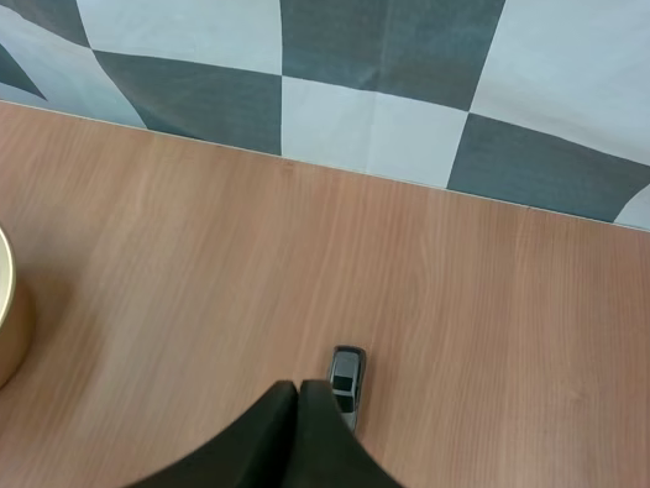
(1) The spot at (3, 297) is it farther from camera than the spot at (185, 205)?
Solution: No.
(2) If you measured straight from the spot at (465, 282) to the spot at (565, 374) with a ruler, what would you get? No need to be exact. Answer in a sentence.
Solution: The distance from the spot at (465, 282) to the spot at (565, 374) is 11 cm.
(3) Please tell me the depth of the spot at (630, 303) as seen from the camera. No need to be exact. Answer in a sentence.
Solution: The distance from the camera to the spot at (630, 303) comes out to 39 cm.
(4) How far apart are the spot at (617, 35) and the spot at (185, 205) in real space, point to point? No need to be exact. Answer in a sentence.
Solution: Taking depth into account, the spot at (617, 35) and the spot at (185, 205) are 35 cm apart.
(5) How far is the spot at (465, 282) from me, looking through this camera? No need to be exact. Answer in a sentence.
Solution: Along the camera's viewing axis, the spot at (465, 282) is 40 cm out.
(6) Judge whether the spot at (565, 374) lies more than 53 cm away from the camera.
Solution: No.
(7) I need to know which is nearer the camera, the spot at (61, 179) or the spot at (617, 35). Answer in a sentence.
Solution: Of the spot at (617, 35) and the spot at (61, 179), the one nearer the lens is the spot at (617, 35).
